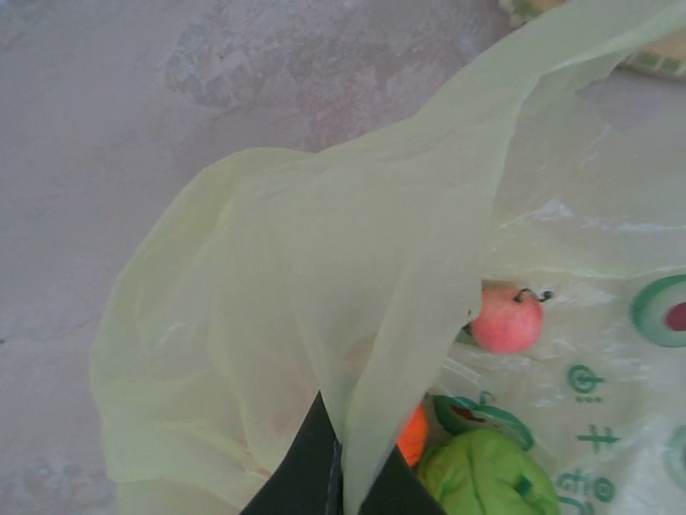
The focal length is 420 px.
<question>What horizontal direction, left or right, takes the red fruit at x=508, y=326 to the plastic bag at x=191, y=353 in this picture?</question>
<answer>left</answer>
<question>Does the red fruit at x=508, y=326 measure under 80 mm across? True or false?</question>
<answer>true</answer>
